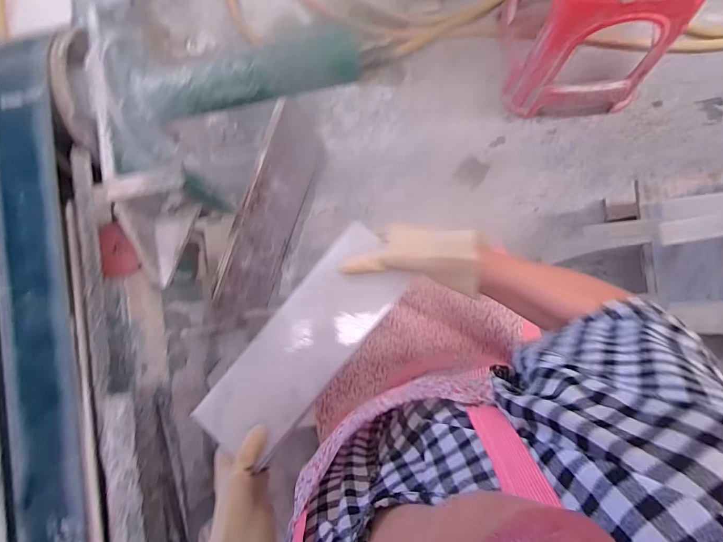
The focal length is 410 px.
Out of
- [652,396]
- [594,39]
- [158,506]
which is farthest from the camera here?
[594,39]

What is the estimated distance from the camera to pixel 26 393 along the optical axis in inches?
23.75

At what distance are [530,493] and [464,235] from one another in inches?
11.10

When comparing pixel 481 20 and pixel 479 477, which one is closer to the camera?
pixel 479 477

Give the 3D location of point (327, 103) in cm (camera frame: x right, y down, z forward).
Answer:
(-11.8, -57.2, 139.9)

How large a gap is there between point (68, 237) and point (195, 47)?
3.857 feet

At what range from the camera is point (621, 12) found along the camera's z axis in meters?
0.91

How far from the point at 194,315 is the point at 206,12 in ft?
4.08

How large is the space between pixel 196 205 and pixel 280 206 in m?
0.44

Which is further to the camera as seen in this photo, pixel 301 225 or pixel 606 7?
pixel 301 225

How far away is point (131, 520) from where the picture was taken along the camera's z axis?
573 mm

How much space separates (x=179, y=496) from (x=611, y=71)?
5.206 ft

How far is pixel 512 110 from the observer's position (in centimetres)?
127.3

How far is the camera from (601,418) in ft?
0.67

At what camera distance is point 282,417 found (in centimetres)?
48.2

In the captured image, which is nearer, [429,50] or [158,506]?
[158,506]

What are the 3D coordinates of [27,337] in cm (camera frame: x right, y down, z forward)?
(-50.7, 10.2, 61.2)

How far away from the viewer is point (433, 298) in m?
0.69

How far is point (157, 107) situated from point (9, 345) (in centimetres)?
45.5

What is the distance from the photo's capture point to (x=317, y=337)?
48.8 cm

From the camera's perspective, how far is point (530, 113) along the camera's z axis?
1255mm

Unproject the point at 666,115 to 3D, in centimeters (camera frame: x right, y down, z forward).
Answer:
(94.3, -48.0, 128.5)

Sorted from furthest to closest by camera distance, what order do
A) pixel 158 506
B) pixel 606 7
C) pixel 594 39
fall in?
pixel 594 39
pixel 606 7
pixel 158 506
